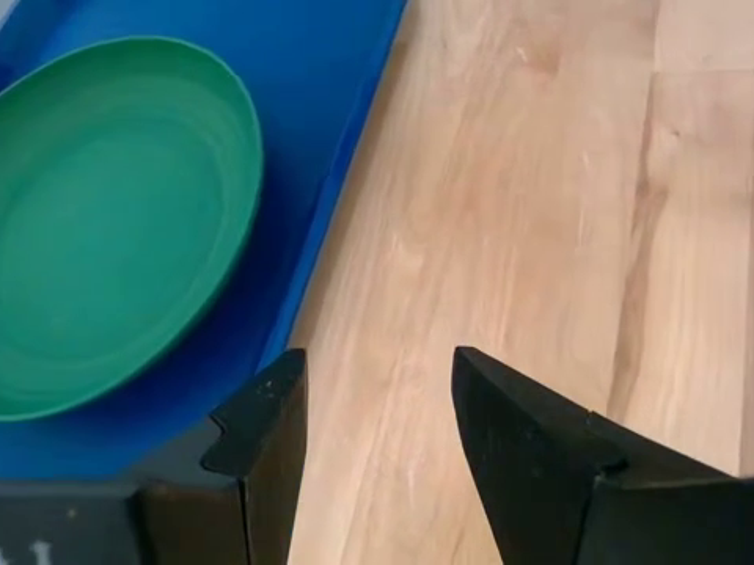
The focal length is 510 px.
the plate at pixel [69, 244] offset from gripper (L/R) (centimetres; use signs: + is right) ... -18.4
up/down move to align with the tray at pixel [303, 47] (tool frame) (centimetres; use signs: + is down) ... -9.3
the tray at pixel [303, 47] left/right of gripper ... left
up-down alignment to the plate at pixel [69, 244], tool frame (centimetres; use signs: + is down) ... 3.1
